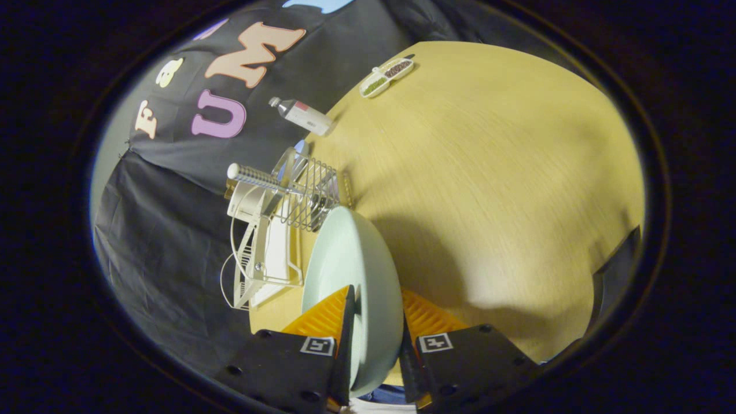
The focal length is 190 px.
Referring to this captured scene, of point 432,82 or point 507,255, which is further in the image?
point 432,82

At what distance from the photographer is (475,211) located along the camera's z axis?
0.404 ft

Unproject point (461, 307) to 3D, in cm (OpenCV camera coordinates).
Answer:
(6.3, 7.8, 9.9)

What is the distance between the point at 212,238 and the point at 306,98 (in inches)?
37.18

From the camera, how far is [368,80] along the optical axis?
1.306 feet

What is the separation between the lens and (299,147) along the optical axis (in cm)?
55.1

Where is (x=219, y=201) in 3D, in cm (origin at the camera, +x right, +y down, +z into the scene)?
(-92.5, -5.3, 91.5)

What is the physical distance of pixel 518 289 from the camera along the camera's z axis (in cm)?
7.7

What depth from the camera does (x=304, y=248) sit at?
30.6 centimetres

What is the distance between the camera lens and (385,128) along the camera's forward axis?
0.867ft

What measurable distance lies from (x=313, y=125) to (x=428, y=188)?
15.22 inches

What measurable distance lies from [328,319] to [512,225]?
13.1 centimetres

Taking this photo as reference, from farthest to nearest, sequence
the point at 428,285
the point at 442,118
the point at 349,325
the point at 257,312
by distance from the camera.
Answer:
the point at 257,312 > the point at 442,118 > the point at 428,285 > the point at 349,325

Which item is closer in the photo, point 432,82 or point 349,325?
point 349,325

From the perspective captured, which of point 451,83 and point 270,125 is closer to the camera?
point 451,83

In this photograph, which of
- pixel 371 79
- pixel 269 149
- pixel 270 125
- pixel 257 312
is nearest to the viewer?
pixel 371 79

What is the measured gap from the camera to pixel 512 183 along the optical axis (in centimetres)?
10.6

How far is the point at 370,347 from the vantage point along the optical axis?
0.061 metres

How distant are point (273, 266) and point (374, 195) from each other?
0.342 metres

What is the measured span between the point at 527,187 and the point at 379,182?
0.158 meters

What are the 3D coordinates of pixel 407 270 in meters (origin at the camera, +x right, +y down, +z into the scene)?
(0.032, 0.060, 0.146)

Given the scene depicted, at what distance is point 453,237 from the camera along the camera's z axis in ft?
0.422

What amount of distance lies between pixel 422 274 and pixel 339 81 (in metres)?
0.796
